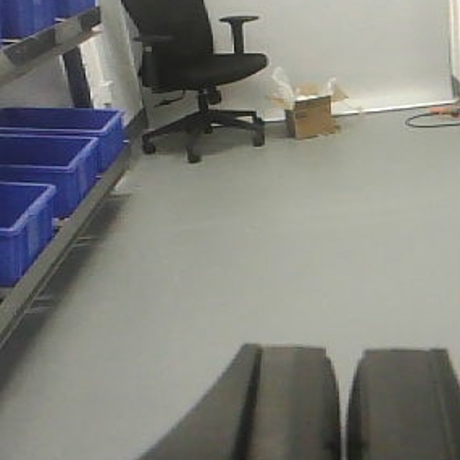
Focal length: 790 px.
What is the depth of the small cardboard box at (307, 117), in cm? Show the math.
True size: about 22.4 cm
Opposite edges: (285, 121), (331, 113)
Size in the image = sqrt((331 - 285)^2 + (121 - 113)^2) = 47 px
Depth = focal length * true size / size in the image = 790 * 22.4 / 47 = 376.5 cm
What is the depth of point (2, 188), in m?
2.227
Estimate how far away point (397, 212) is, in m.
2.766
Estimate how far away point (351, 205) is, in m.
2.892
